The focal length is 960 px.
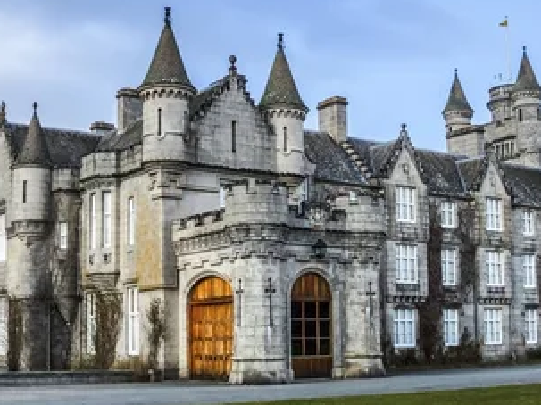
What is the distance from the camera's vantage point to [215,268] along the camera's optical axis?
103ft

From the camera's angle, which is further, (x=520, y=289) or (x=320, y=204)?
(x=520, y=289)

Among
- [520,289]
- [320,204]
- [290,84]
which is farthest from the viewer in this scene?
[520,289]

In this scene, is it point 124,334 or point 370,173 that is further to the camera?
point 370,173

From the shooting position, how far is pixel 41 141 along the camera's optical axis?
39.5 meters

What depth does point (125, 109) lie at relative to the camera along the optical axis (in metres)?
41.0

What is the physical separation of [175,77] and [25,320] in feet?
38.8

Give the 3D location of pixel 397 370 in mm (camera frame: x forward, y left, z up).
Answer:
(39357, -5253, -6955)

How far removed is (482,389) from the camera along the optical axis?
21.6 metres

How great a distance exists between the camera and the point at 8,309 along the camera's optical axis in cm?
4004

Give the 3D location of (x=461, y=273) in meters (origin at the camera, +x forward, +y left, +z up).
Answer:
(44.62, -8.95, -3.35)

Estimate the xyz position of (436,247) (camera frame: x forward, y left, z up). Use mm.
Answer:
(43960, -7658, -2060)

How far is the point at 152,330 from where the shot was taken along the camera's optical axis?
33.7m

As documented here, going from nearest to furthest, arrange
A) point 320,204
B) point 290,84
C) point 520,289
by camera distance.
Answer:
point 320,204, point 290,84, point 520,289

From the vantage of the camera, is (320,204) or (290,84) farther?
(290,84)

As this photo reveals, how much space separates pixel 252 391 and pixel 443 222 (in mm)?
22211

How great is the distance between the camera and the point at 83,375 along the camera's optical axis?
32498mm

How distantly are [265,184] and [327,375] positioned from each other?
6878mm

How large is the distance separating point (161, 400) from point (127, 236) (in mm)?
15506

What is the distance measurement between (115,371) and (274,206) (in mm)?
8758

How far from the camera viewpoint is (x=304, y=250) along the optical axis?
30.9 metres

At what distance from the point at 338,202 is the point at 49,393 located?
12419 millimetres

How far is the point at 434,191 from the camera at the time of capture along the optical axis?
146 feet
